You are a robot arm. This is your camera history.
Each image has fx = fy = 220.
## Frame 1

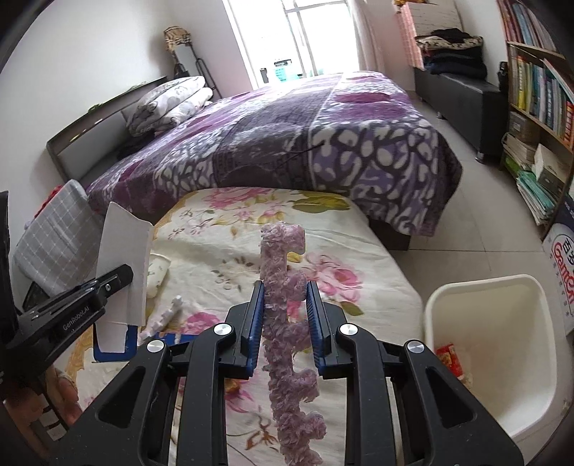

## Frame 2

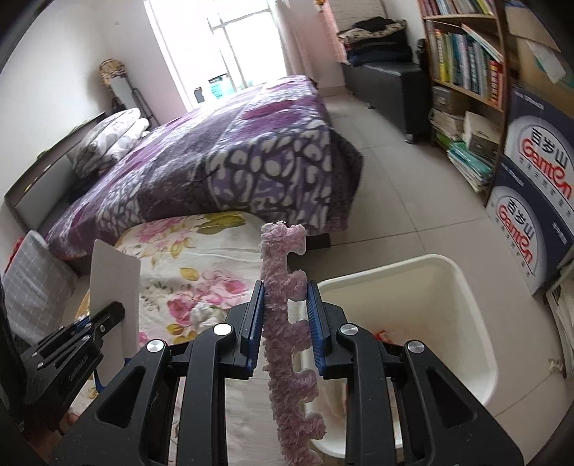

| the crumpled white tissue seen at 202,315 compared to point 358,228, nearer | The crumpled white tissue seen at 202,315 |
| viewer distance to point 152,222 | 54.2 cm |
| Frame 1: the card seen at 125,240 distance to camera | 16.8 cm |
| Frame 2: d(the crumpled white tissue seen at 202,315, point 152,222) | 41.6 cm |
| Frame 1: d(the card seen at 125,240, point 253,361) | 17.5 cm |
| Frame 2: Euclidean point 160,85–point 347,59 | 208.4 cm |
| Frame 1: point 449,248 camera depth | 53.0 cm |
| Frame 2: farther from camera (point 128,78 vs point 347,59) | Point 128,78 |
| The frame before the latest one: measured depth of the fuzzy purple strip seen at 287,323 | 11.8 cm |
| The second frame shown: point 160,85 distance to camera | 185.1 cm |
